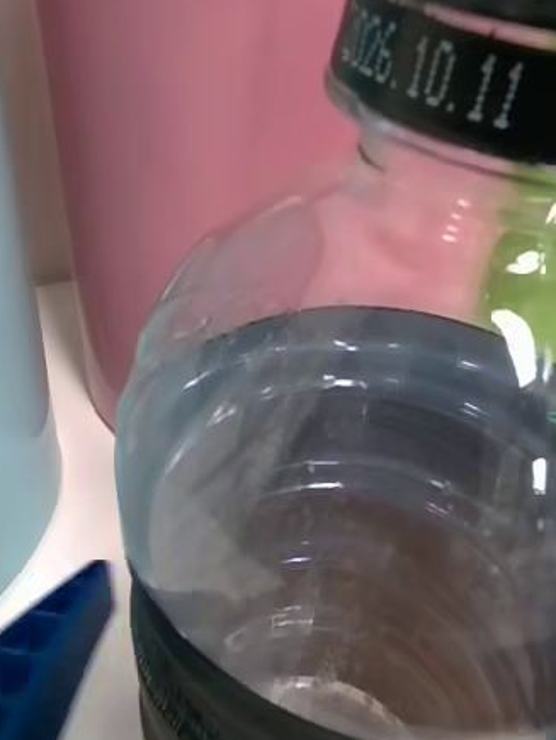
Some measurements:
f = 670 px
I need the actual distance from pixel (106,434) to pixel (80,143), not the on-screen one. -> 11.1 centimetres
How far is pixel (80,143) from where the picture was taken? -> 18.0 centimetres
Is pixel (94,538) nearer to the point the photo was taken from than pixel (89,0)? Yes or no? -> no
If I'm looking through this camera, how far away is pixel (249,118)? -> 15.3 centimetres
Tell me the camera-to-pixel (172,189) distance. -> 17.1 centimetres
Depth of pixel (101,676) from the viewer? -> 18.0 centimetres
